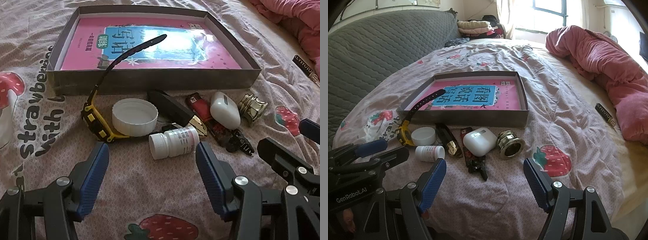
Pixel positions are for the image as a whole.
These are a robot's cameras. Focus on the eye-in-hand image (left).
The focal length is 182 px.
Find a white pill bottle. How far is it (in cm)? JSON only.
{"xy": [173, 141], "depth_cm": 16.8}
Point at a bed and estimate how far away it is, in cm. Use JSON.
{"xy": [7, 33], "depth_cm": 26.9}
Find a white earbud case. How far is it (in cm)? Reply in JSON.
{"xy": [224, 110], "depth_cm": 20.2}
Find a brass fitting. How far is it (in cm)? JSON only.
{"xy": [253, 106], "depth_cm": 21.4}
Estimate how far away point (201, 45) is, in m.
0.327
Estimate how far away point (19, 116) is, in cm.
16.4
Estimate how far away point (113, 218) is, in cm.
13.6
